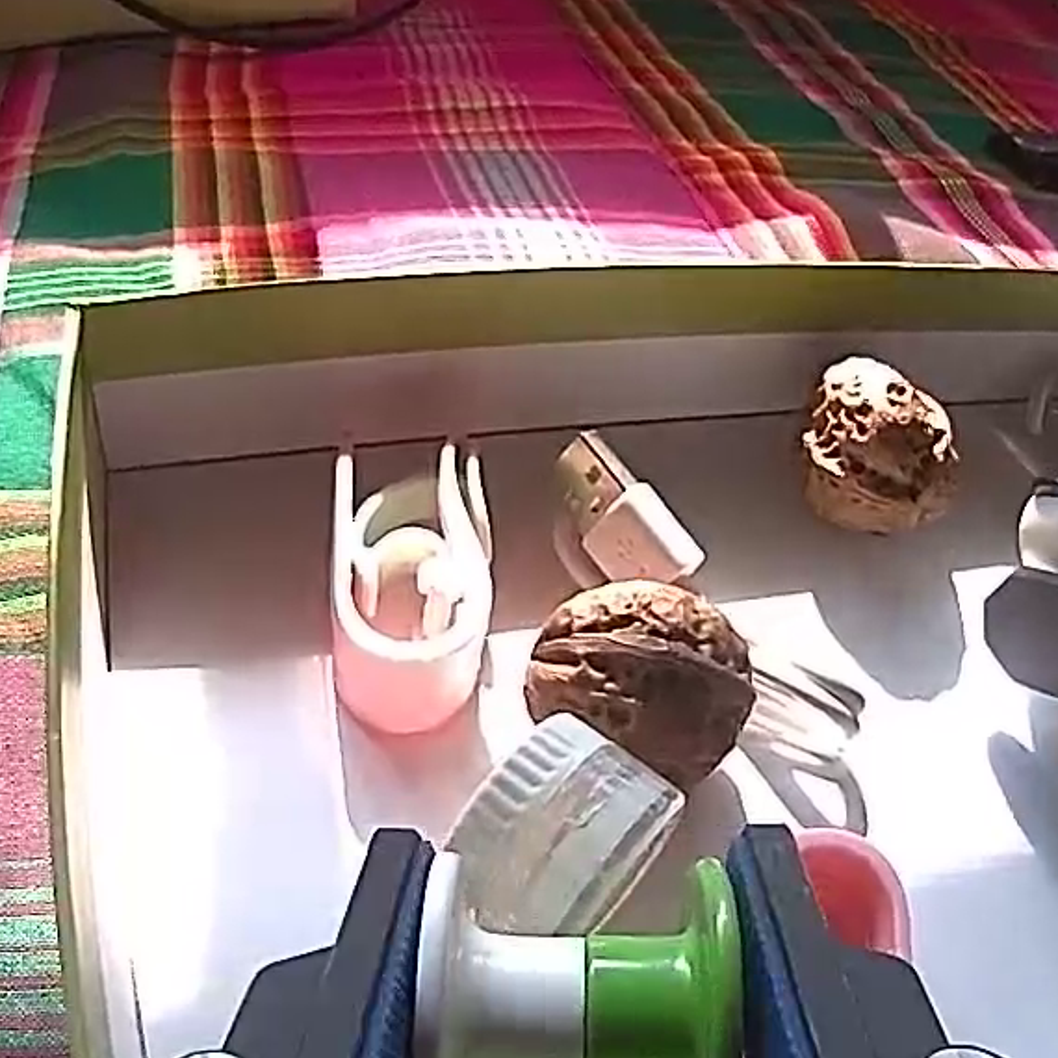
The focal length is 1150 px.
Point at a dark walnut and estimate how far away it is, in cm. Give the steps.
Pixel: (643, 663)
Edge pixels: (547, 622), (745, 720)
Size in the image = sqrt((745 - 547)^2 + (720 - 622)^2) = 221 px
Real size ≈ 2.9 cm
Distance from the camera = focal length * real size / size in the image = 1150 * 2.9 / 221 = 15.1 cm
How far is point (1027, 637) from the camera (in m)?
0.167
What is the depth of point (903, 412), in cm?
18.0
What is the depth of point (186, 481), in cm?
18.1
